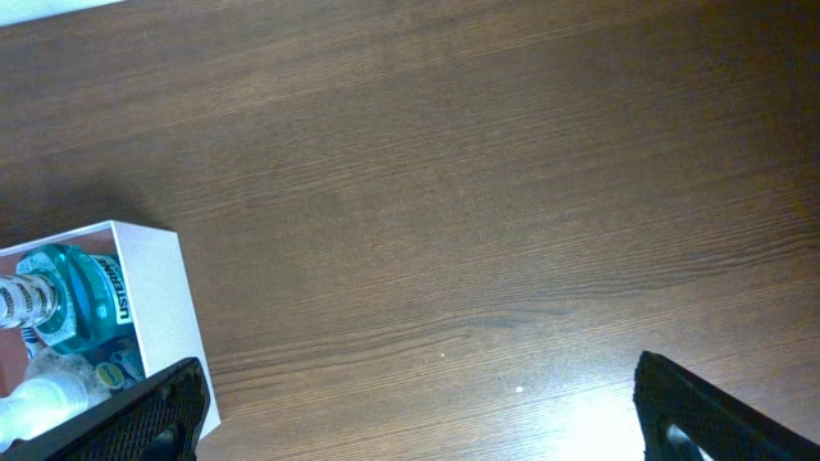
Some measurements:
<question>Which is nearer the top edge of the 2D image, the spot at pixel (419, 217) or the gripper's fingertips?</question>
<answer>The spot at pixel (419, 217) is closer to the top edge than the gripper's fingertips.</answer>
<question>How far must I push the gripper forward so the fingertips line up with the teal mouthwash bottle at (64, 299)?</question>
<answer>Looks like 15.9 centimetres.</answer>
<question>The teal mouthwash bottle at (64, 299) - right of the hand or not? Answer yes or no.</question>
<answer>No.</answer>
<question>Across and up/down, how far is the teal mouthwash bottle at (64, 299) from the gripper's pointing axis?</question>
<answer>Shift 23.1 centimetres to the left and 8.7 centimetres down.</answer>
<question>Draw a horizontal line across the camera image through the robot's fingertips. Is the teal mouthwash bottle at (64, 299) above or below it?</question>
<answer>The teal mouthwash bottle at (64, 299) appears above the robot's fingertips in the camera image.</answer>
